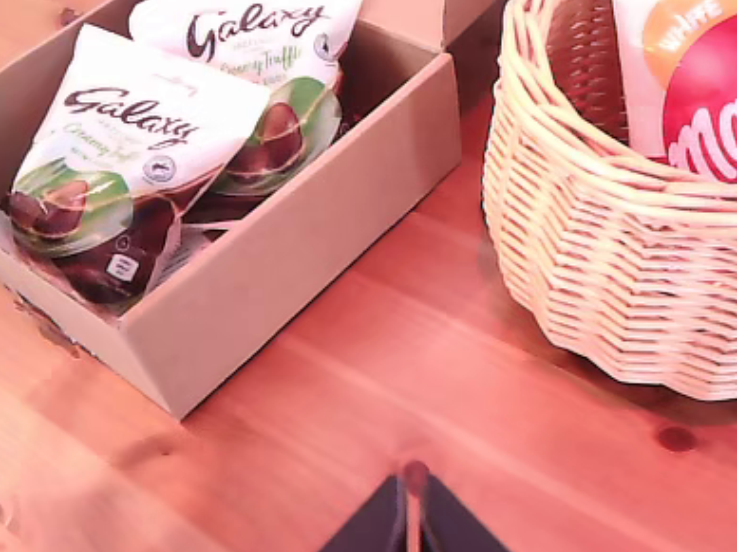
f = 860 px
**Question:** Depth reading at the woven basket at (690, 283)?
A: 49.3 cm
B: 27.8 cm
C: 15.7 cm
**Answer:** B: 27.8 cm

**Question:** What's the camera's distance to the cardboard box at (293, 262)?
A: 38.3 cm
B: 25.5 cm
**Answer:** A: 38.3 cm

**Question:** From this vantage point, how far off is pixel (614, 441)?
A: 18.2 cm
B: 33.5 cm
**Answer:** B: 33.5 cm

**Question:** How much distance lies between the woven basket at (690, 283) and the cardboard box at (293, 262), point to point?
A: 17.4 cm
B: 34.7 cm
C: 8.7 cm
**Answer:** A: 17.4 cm

